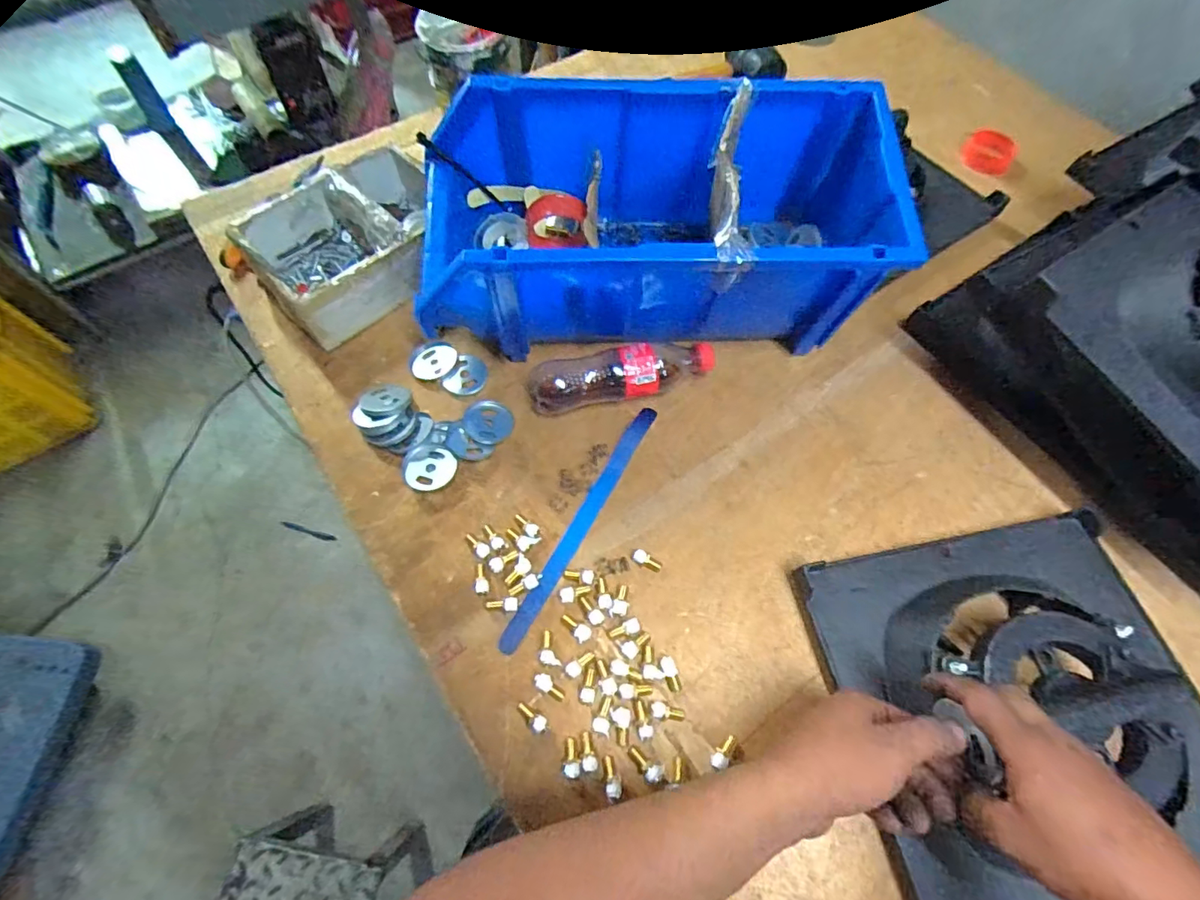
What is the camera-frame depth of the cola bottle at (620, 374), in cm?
56.2
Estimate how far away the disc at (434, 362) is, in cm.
59.2
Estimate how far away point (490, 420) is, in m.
0.554
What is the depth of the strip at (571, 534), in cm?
52.2
